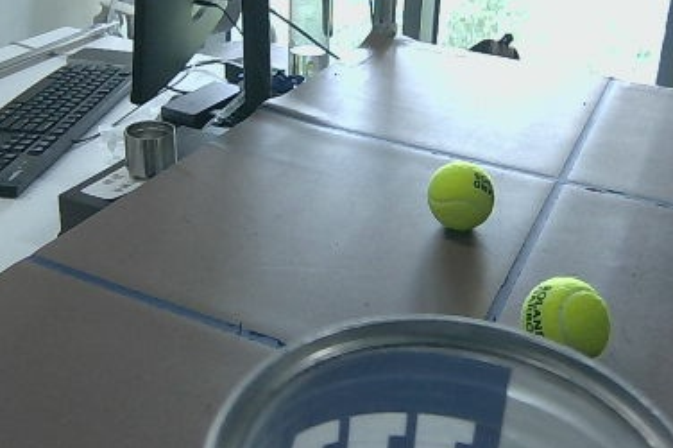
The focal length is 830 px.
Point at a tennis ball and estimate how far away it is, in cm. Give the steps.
Location: (460, 190)
Edge pixels: (460, 162), (460, 230)
Apparent size = 230 - 162 = 68 px
Real size ≈ 6.6 cm
Depth = focal length * real size / apparent size = 830 * 6.6 / 68 = 80.6 cm
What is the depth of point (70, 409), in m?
0.57
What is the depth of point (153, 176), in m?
0.95
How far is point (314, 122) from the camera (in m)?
1.06
